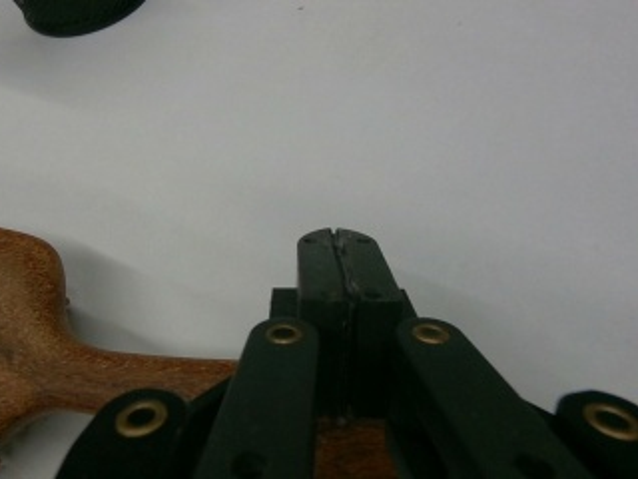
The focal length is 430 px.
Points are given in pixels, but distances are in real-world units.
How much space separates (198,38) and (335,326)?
8.12 inches

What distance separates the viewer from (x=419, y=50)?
0.680ft

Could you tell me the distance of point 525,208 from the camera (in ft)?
0.52

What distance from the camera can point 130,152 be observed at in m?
0.19

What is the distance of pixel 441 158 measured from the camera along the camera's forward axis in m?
0.17

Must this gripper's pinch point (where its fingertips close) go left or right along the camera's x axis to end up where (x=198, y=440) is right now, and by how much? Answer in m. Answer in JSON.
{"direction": "left", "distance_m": 0.020}

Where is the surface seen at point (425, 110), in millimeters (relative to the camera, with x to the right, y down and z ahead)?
(45, -55, 188)

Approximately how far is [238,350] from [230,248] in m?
0.04

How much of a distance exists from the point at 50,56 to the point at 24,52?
0.066 feet

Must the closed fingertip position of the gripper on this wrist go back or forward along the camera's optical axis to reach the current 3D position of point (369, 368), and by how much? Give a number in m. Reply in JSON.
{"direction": "back", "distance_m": 0.031}

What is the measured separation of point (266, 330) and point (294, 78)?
0.16 metres

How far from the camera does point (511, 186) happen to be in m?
0.16

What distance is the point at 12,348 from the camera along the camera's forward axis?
0.11 meters

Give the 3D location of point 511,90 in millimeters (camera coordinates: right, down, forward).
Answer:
(82, -63, 189)

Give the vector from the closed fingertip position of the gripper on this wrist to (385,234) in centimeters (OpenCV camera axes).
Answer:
(2.1, -1.0, 4.6)

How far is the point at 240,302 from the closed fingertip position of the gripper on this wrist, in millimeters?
51

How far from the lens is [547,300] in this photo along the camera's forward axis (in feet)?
0.47

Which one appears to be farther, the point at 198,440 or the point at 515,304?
the point at 515,304

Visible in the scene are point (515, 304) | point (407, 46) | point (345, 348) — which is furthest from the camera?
point (407, 46)

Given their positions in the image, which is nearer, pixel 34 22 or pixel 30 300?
pixel 30 300

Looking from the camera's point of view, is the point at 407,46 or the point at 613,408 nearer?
the point at 613,408

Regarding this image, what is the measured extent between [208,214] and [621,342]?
14.5 centimetres

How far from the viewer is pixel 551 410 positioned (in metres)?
0.12

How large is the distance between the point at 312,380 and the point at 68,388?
0.201 ft

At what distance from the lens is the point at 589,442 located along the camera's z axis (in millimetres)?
58

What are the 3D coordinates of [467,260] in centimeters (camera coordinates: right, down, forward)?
(5.1, 0.7, 15.1)

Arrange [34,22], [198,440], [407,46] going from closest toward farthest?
[198,440]
[407,46]
[34,22]
